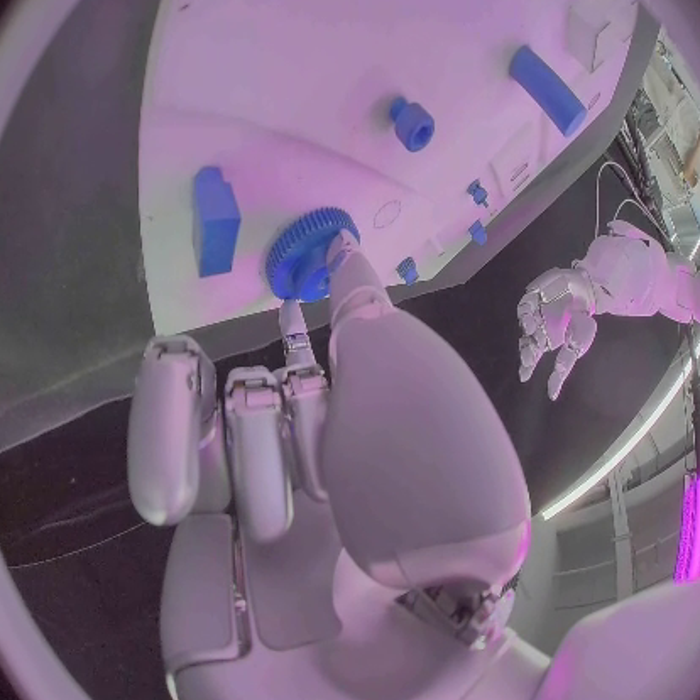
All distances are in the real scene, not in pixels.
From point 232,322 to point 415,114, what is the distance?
159 mm

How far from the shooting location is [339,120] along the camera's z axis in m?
0.068

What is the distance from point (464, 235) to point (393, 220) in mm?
194

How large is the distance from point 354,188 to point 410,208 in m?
0.067

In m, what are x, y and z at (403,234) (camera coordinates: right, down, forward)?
(0.048, -0.084, 0.194)

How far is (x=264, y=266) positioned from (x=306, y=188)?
0.049 metres

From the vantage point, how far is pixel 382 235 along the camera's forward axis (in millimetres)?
176

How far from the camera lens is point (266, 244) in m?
0.115

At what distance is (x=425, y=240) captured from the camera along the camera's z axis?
0.767 feet

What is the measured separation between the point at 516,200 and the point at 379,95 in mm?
353

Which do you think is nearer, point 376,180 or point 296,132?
point 296,132

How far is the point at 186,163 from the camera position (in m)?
0.056

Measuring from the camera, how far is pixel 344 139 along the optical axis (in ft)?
0.249

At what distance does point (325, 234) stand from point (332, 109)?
0.059 m

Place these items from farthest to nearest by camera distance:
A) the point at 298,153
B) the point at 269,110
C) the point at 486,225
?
1. the point at 486,225
2. the point at 298,153
3. the point at 269,110

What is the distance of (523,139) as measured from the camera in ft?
0.429

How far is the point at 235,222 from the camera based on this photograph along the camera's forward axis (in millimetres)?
61

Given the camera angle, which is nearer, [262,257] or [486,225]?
[262,257]

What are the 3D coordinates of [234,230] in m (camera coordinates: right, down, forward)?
(-0.036, -0.029, 0.062)

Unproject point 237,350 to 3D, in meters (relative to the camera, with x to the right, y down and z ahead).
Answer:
(-0.109, 0.001, 0.208)

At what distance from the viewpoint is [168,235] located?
0.073m

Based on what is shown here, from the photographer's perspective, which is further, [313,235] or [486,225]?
[486,225]

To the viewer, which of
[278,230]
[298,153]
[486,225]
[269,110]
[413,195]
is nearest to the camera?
[269,110]
